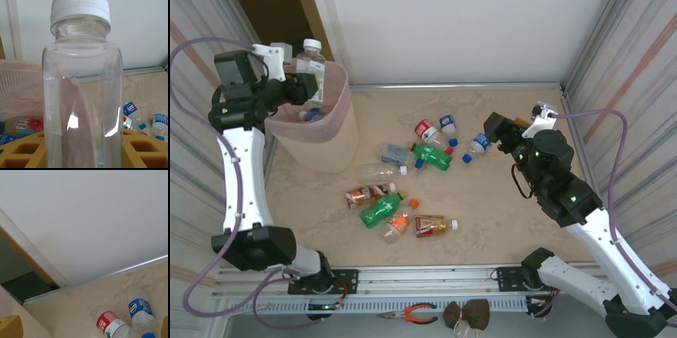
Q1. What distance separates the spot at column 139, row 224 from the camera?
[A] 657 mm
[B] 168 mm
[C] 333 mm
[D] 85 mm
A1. A

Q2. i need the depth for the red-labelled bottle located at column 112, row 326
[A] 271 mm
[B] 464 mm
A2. B

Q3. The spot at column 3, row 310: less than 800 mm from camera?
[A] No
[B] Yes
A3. B

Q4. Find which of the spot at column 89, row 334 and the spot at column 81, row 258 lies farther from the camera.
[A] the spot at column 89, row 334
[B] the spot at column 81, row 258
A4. B

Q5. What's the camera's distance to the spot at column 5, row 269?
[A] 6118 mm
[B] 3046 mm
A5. B

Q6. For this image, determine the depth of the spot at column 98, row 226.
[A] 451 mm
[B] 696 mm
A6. B

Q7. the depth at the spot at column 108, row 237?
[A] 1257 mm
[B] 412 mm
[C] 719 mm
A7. C

